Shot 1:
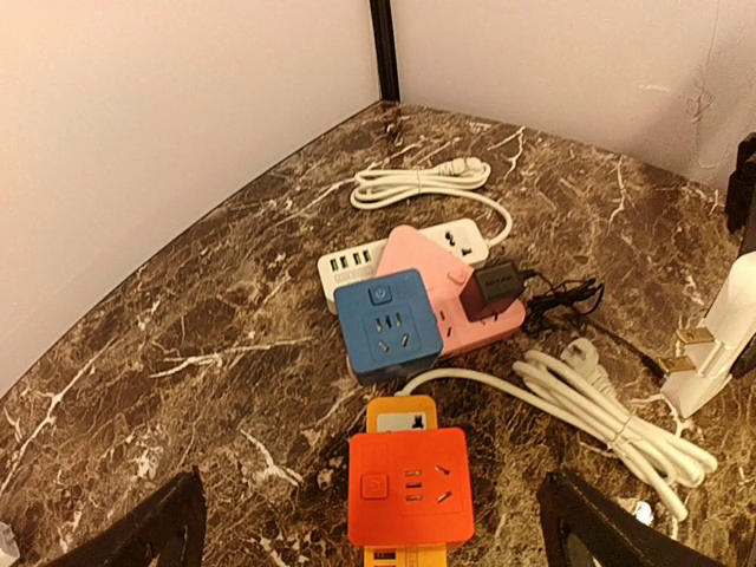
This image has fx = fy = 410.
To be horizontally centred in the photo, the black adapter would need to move left.
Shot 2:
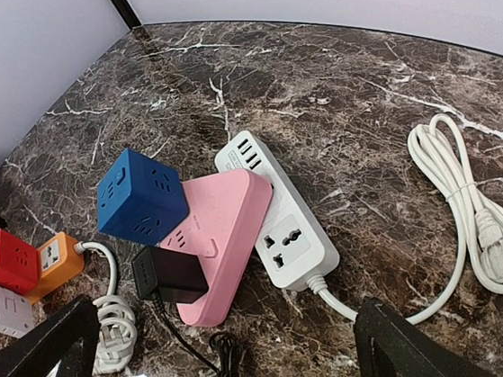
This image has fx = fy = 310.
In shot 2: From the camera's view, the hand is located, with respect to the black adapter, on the right.
